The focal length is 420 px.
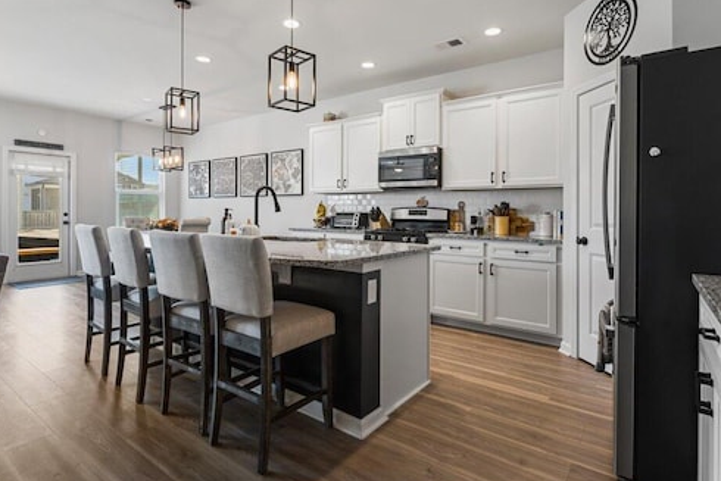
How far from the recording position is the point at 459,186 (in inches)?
170

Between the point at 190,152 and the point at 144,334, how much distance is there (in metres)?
6.34

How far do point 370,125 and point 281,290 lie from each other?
121 inches

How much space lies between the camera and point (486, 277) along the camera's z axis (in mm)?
3936

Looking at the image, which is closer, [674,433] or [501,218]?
[674,433]

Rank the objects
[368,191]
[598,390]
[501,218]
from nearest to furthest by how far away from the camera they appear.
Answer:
[598,390] → [501,218] → [368,191]

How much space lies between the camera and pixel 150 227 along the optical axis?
4.28m

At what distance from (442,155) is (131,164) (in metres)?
6.19

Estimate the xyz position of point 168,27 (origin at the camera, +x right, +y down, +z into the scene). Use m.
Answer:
(-1.71, -1.91, 3.68)

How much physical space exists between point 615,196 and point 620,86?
1.45 ft

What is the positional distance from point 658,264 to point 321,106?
5.20 m

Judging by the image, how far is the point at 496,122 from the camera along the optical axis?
159 inches

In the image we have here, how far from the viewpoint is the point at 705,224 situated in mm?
1484

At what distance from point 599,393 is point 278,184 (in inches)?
202

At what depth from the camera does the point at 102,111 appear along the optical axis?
6919 millimetres

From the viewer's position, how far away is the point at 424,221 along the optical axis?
4.79 meters

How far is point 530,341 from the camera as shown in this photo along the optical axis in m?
3.79

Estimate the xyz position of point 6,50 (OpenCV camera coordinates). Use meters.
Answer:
(-3.67, -1.98, 4.33)

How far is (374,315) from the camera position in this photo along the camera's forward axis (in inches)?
89.9

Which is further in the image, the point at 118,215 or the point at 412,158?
the point at 118,215

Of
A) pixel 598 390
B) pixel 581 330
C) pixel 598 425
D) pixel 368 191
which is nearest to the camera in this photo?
pixel 598 425

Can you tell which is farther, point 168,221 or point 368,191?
point 368,191

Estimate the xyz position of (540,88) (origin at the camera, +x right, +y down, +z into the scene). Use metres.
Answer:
(1.66, -1.39, 3.73)
